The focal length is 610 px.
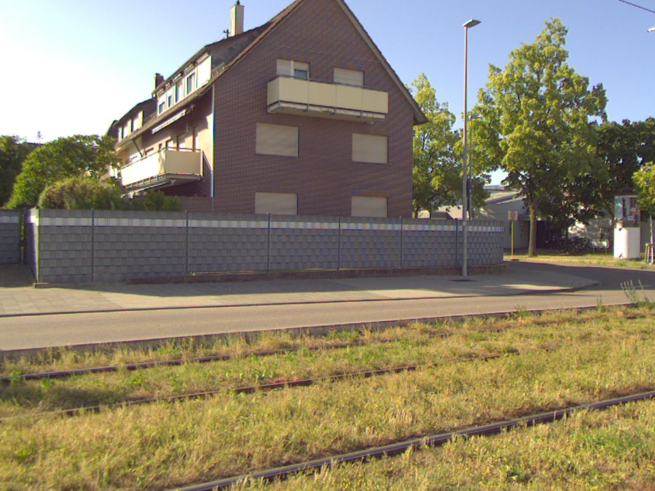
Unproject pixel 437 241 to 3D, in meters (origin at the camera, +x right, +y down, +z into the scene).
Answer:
(3.89, -0.15, 21.85)

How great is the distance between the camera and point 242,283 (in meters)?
16.2

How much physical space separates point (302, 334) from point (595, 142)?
127ft

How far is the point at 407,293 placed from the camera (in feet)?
51.5

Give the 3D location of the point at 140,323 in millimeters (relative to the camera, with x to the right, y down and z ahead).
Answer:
(-3061, 1220, 9946)

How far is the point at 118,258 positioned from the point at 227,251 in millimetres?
3091

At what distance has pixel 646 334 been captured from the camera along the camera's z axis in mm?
9115

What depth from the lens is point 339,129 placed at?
1055 inches

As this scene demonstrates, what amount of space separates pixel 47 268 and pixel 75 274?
67 centimetres

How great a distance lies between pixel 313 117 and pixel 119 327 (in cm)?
1818

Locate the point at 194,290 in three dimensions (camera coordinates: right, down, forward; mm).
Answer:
(-3195, 1036, 14582)

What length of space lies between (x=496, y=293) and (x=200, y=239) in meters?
8.27

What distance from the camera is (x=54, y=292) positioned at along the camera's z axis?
44.4 feet

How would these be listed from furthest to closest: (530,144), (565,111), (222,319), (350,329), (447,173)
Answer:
(447,173)
(565,111)
(530,144)
(222,319)
(350,329)

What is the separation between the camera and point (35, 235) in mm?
14926

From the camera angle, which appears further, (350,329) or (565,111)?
(565,111)

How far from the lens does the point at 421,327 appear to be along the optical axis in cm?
961

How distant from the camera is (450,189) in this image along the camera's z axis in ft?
166

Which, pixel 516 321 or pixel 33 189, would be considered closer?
pixel 516 321

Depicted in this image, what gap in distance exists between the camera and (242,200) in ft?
81.1

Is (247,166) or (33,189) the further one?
(33,189)

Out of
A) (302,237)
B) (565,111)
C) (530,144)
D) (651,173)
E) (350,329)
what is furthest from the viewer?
(565,111)

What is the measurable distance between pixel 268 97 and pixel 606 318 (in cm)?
1717
